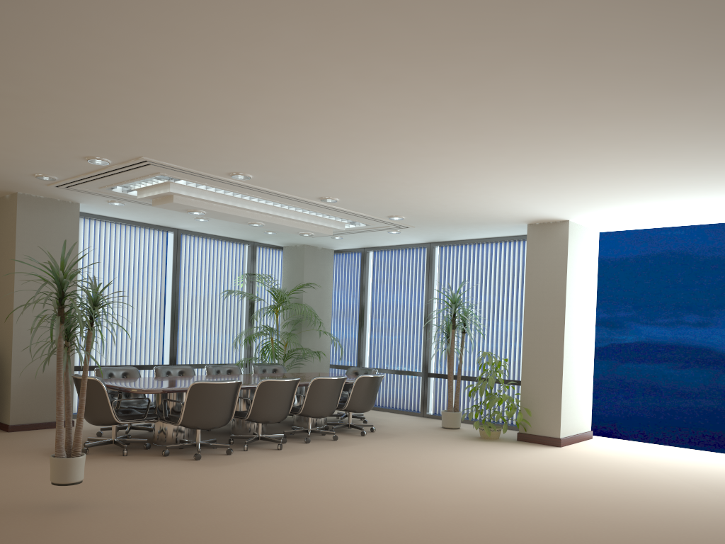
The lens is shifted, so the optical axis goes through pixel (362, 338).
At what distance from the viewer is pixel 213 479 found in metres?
5.88

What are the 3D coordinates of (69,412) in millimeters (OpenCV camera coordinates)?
(-2266, 574, 4831)

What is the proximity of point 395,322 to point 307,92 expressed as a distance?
7.48 m

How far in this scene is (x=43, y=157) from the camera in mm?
6174

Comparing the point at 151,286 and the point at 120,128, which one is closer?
the point at 120,128

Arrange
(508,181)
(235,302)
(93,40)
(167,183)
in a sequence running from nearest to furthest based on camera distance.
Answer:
(93,40) < (508,181) < (167,183) < (235,302)

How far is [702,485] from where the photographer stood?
6405 mm

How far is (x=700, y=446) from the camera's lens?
31133mm

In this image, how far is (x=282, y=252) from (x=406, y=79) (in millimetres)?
8524

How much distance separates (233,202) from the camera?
25.3 feet

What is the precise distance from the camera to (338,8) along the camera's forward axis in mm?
3114

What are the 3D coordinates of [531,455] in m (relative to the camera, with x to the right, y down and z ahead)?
(2.08, 1.44, 7.68)

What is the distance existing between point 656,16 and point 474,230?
6.38m

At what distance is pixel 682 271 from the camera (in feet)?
104

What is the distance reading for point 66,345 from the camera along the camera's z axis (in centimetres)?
484

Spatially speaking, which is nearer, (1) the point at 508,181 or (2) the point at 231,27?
(2) the point at 231,27

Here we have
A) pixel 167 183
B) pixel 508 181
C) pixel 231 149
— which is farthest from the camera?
pixel 167 183

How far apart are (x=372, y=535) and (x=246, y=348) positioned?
7.61 meters

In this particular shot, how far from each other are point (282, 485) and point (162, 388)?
1.93 metres

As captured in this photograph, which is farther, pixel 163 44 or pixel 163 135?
pixel 163 135

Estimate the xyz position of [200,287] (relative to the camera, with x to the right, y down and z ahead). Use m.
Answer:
(-2.83, -0.90, 10.94)

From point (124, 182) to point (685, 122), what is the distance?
5666 mm

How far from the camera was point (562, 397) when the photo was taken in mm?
8388
